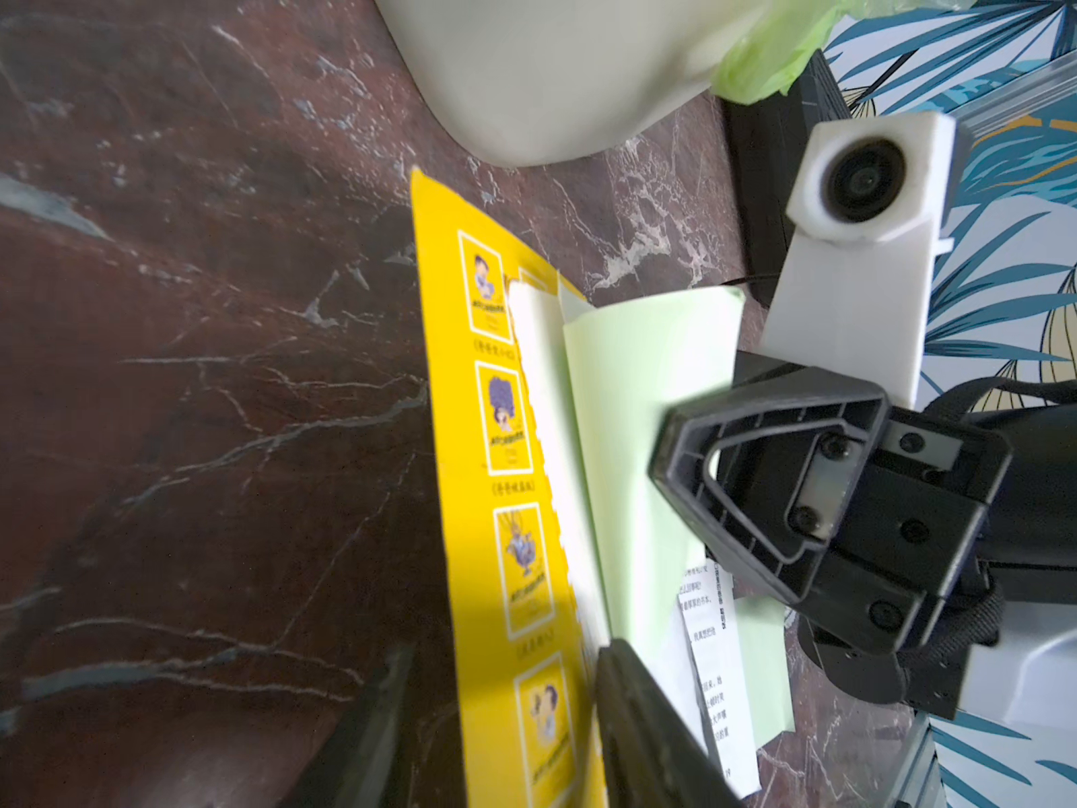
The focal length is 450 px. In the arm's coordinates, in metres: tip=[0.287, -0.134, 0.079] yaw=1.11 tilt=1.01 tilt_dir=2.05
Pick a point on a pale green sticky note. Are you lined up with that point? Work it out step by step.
Pale green sticky note: at (649, 349)
Where the gripper would land if lowered straight down: (506, 657)
Error right in the picture: about 0.015 m
Error up in the picture: about 0.061 m
Picture right, in the arm's axes = (cos(yaw), sin(yaw)) = (cos(1.11), sin(1.11)) = (0.445, 0.896)
Picture up, in the arm's axes = (-sin(yaw), cos(yaw)) = (-0.896, 0.445)
Move = error right * picture right + error up * picture up = 0.015 * (0.445, 0.896) + 0.061 * (-0.896, 0.445) = (-0.048, 0.041) m
Goal = tip + move = (0.287, -0.134) + (-0.048, 0.041) = (0.239, -0.093) m
Distance to move = sqrt((-0.048)^2 + 0.041^2) = 0.063 m
Lined up (within 0.02 m)? 0.063 >= 0.02, so no
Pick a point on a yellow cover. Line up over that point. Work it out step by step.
Yellow cover: at (518, 641)
Where the gripper would land if lowered straight down: (506, 657)
Error right in the picture: about -0.010 m, after correcting for the viewing angle (in raw pixels, the point is right of the landing spot)
Error up in the picture: about 0.006 m
Picture right, in the arm's axes = (cos(yaw), sin(yaw)) = (cos(1.11), sin(1.11)) = (0.445, 0.896)
Picture up, in the arm's axes = (-sin(yaw), cos(yaw)) = (-0.896, 0.445)
Move = error right * picture right + error up * picture up = -0.010 * (0.445, 0.896) + 0.006 * (-0.896, 0.445) = (-0.010, -0.006) m
Goal = tip + move = (0.287, -0.134) + (-0.010, -0.006) = (0.277, -0.140) m
Distance to move = sqrt((-0.010)^2 + (-0.006)^2) = 0.012 m
Lined up before moving (within 0.02 m)? 0.012 < 0.02, so yes
